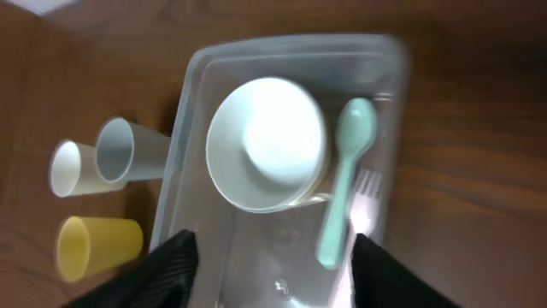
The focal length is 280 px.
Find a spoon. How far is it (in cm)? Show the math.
Pixel: (355, 131)
Opposite edges: (327, 268), (363, 98)
Apparent span = √((363 - 327)² + (268 - 98)²) = 174 px
Real span ≈ 16.2 cm
Depth = focal length · real span / apparent span = 280 · 16.2 / 174 = 26.1 cm
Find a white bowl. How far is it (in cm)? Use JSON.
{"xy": [267, 135], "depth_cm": 28.5}
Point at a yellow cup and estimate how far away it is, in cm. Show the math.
Pixel: (99, 242)
Opposite edges: (99, 218), (99, 271)
Apparent span = 271 - 218 = 53 px
Real span ≈ 6.5 cm
Depth = focal length · real span / apparent span = 280 · 6.5 / 53 = 34.3 cm
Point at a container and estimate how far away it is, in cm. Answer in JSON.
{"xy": [261, 270], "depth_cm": 30.2}
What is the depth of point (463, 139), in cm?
22.6
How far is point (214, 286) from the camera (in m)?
0.33
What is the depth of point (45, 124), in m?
0.62
